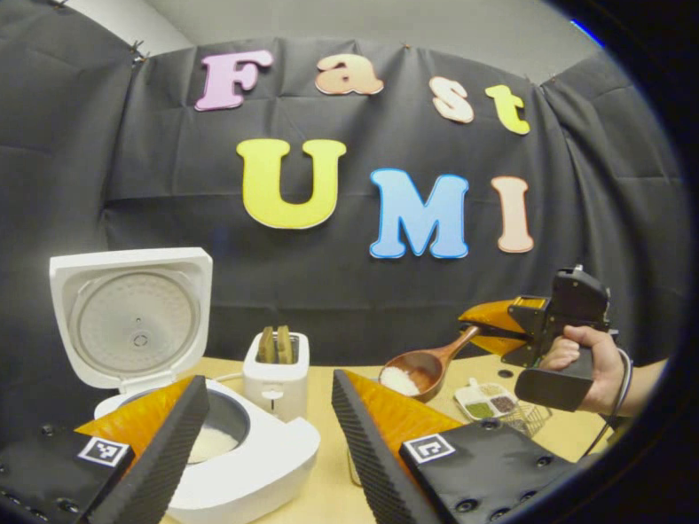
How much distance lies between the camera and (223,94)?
77.2 cm

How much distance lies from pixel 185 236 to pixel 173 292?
517 millimetres

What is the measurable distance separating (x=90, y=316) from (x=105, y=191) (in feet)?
2.500

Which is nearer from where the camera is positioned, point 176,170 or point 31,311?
point 31,311

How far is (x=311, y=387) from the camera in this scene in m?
0.731

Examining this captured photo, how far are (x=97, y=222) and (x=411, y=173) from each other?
1092 mm

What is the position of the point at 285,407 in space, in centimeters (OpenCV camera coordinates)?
(-11.0, 34.3, 50.5)

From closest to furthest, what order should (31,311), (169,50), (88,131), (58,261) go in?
(58,261) → (31,311) → (88,131) → (169,50)

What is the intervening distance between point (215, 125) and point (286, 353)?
845 mm

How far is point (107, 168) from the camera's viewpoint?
67.2 centimetres

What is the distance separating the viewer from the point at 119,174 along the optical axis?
0.708 metres

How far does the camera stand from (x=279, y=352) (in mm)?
567

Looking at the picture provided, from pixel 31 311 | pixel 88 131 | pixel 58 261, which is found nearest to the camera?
pixel 58 261

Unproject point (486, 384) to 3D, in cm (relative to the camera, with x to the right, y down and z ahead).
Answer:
(43.7, 39.6, 70.0)

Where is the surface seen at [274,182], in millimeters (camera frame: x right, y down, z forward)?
(-224, -284, 826)

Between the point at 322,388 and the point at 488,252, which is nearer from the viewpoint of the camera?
the point at 322,388

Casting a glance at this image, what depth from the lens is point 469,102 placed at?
898mm

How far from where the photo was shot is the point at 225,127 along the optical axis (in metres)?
0.787

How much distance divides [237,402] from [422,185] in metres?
0.868

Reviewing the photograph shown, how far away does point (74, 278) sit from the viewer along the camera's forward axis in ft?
0.693

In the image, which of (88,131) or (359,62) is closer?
(88,131)

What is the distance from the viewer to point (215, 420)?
399 mm

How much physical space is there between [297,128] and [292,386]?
0.848 meters
